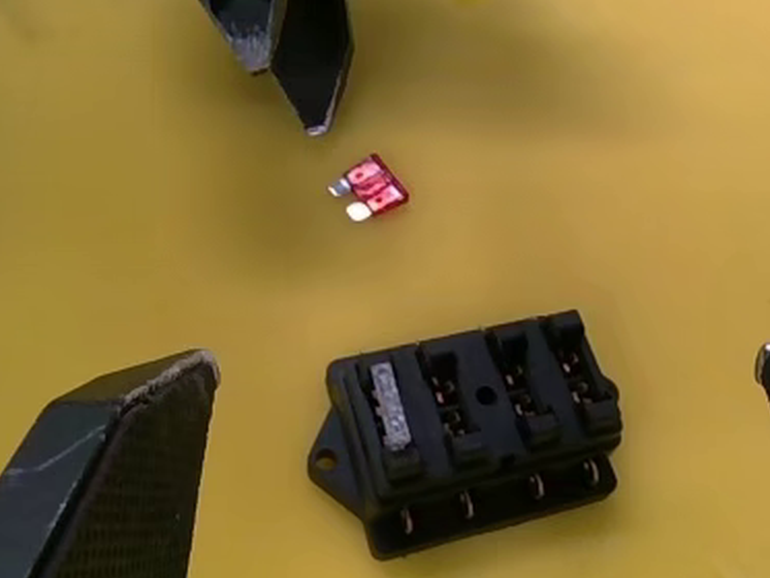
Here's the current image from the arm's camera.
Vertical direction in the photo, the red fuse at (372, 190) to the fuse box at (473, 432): down.
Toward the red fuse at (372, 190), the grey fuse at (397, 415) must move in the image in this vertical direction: up.
